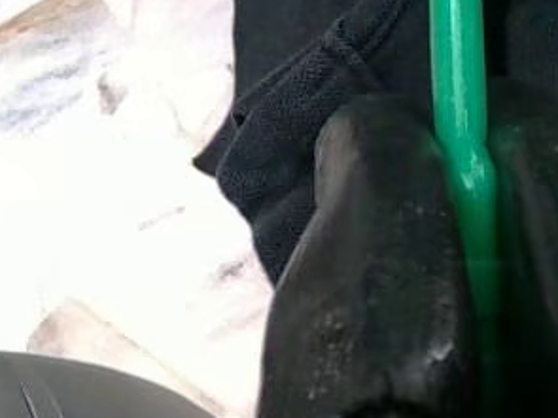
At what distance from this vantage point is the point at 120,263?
38.88 inches

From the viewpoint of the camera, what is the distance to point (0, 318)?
0.99 metres

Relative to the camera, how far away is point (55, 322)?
97.0 centimetres

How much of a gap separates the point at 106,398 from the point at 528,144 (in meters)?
0.34

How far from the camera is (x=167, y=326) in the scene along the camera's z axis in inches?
36.71

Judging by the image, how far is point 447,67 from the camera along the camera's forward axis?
75 millimetres

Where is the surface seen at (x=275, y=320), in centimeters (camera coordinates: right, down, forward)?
(0.0, 0.9, 6.5)

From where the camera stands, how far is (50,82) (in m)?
1.22

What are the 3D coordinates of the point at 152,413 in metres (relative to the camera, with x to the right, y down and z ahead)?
(-0.063, 0.104, 0.406)

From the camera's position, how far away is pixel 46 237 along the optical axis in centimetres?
103.7

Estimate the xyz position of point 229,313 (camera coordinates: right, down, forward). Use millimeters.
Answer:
(-55, 122, 922)

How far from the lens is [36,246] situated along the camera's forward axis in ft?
3.40

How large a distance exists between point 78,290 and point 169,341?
14.2 centimetres

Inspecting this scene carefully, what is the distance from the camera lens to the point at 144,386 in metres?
0.42
